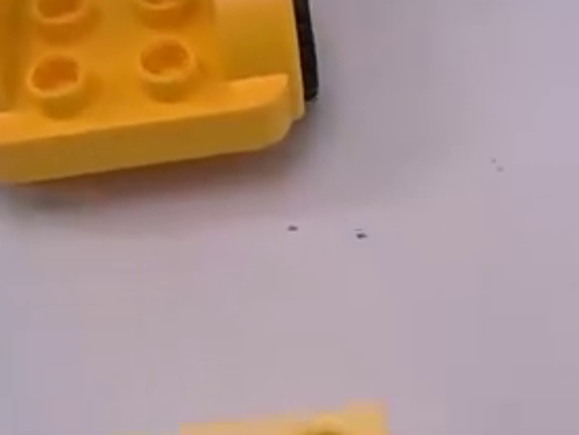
Tell me the distance between the camera and point column 130, row 188. (Unit: inches) Just the number. -> 5.5
For this image, determine the depth of point column 552, row 15. (Unit: inches) Just the number. -> 6.2
Taking depth into account, what's the distance between point column 365, row 300 and point column 530, row 342? (Unit: inches) Just the number. -> 1.0
What is the depth value of point column 530, row 342? (Unit: inches) Just the number. -> 4.6
What's farther from the viewpoint: point column 353, row 377 or point column 400, row 28? -> point column 400, row 28
Give the depth of point column 365, row 300 relative to the camera. (Unit: inches) Just the number. -> 4.8
For this image, determine the depth of point column 36, row 165. (Unit: inches) Just the number. -> 5.0
